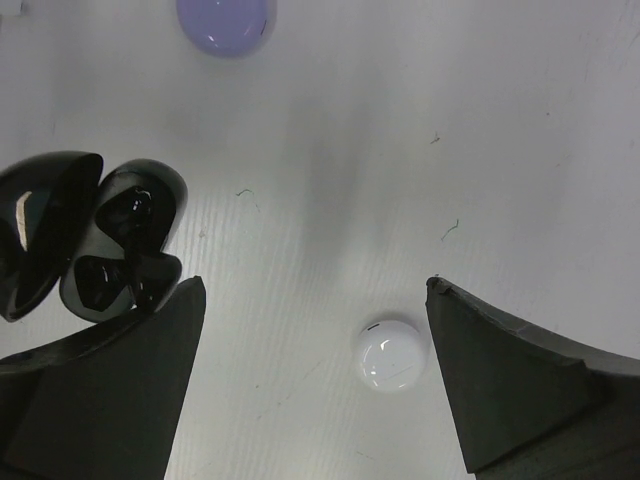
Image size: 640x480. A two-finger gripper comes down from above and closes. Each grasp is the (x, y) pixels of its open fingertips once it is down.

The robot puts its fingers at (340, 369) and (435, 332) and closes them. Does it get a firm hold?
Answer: Yes

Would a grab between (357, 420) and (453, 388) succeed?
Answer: No

